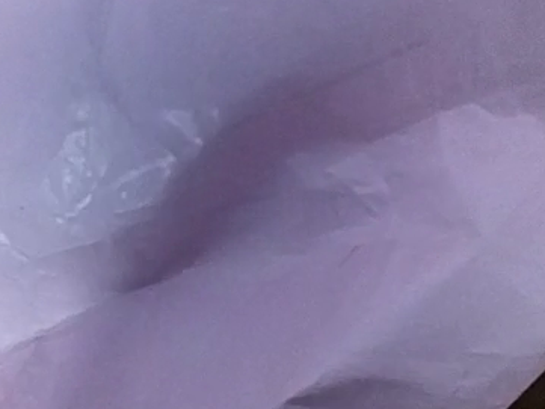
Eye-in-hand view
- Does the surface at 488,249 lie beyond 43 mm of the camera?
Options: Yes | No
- Yes
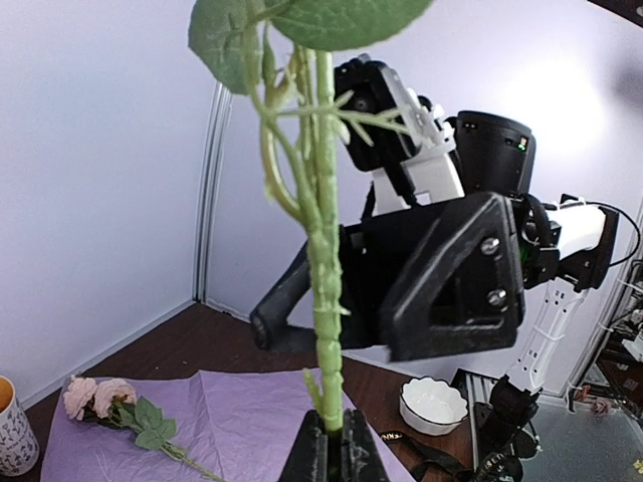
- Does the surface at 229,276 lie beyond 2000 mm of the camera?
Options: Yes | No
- No
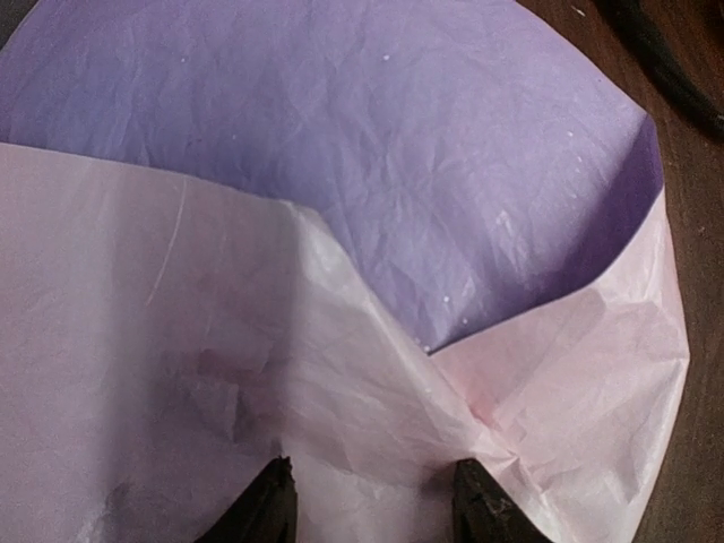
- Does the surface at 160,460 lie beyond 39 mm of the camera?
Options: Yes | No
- Yes
